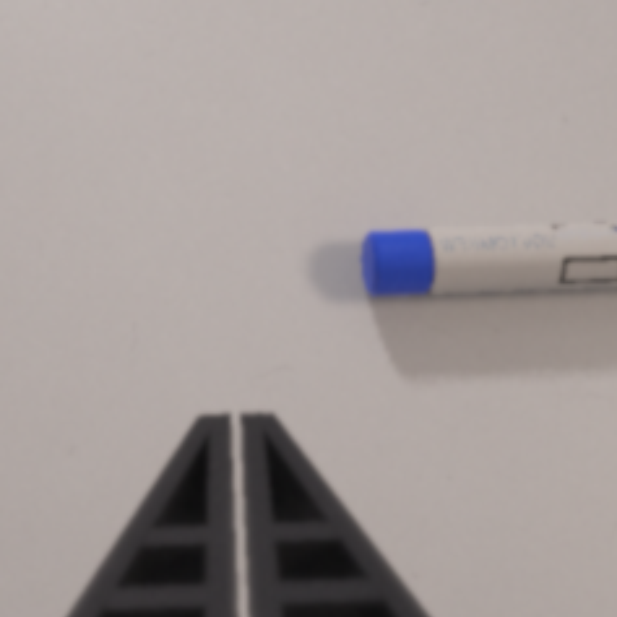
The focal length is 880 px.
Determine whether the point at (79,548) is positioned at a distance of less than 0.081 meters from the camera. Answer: No
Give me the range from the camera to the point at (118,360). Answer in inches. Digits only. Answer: 7.4
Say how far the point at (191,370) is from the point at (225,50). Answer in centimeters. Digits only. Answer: 7.9
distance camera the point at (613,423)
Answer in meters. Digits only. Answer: 0.200
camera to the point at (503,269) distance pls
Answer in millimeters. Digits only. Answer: 192
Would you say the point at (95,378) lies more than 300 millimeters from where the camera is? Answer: No
